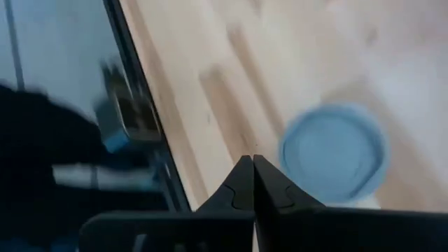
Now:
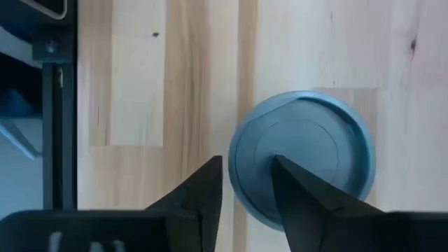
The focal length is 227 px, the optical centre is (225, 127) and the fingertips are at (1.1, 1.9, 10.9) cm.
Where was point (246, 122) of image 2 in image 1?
[281, 140]
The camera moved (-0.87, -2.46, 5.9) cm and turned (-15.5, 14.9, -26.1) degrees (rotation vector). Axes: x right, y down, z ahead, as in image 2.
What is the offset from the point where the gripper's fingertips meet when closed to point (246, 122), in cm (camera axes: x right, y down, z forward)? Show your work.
Same point in image 1: (281, 140)
Lens distortion: small
Corrected for the turn = (281, 140) rotated by (15.5, -14.9, 26.1) degrees = (225, 90)
Disparity in y = 90 − 122 = -32 px
Pixels from centre = 90 − 127 = -37 px
Depth = (focal length × move down − pixels from centre × move ahead) / disparity = (227 × (-2.46) − (-37) × 5.9) / (-32) = (-558.42 − (-218.3)) / (-32) = -340.12 / (-32) = 10.6 cm
Right of the camera = (x − centre x) × depth / focal length = (246 − 225) × 10.6 / 227 = 1.0 cm
Down from the camera = (y − centre y) × depth / focal length = (122 − 127) × 10.6 / 227 = -0.2 cm
Offset = (right, down, depth) − fingertips = (1.0, -0.2, 10.6) − (1.1, 1.9, 10.9) = (-0.1, -2.1, -0.3) cm
Between the fingers? no
